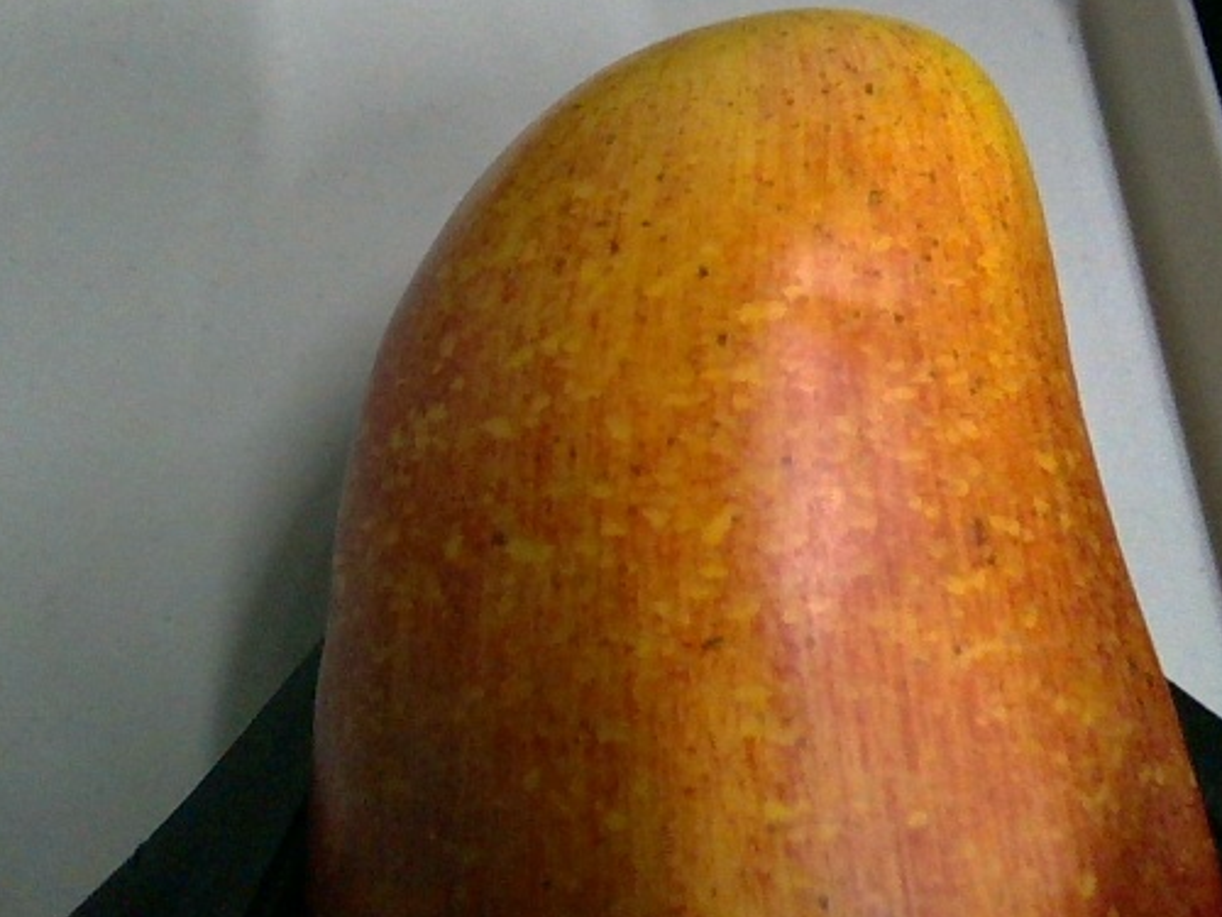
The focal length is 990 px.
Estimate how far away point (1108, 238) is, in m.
0.126
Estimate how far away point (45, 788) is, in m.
0.107
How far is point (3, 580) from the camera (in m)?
0.112
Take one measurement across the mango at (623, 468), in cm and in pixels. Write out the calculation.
True size ≈ 4.9 cm
Endpoints: (353, 468), (1096, 468)
Apparent size = 1096 − 353 = 743 px
